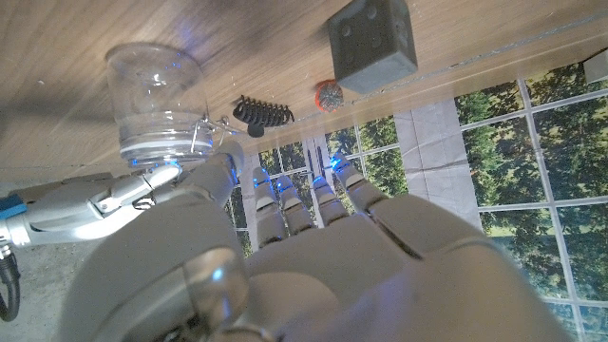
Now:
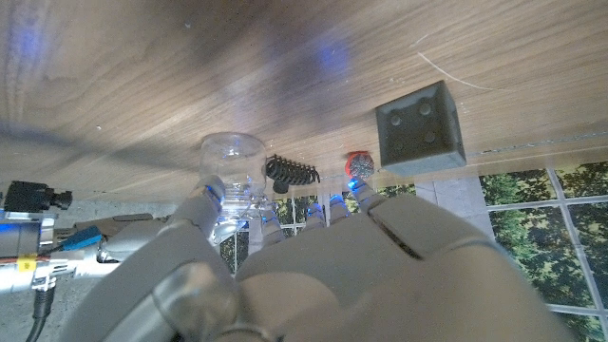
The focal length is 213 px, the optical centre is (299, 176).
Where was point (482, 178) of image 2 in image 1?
[457, 99]
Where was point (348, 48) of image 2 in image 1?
out of view
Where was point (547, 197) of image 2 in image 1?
[515, 108]
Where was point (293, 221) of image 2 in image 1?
[281, 170]
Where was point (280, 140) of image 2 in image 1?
[241, 75]
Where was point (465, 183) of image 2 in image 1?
[441, 107]
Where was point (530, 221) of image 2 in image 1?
[498, 134]
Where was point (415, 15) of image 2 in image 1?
out of view
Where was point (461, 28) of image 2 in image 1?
out of view
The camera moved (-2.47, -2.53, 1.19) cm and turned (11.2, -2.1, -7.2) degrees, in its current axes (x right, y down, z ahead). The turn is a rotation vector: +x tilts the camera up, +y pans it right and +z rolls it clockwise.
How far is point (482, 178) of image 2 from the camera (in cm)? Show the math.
Same point in image 1: (457, 99)
Lens distortion: small, but non-square pixels can throw off triangulation
Depth by eye ≈ 54.1 cm
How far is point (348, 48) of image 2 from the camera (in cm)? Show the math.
Same point in image 1: out of view, so can't triangulate
Depth by eye ≈ 12.7 cm
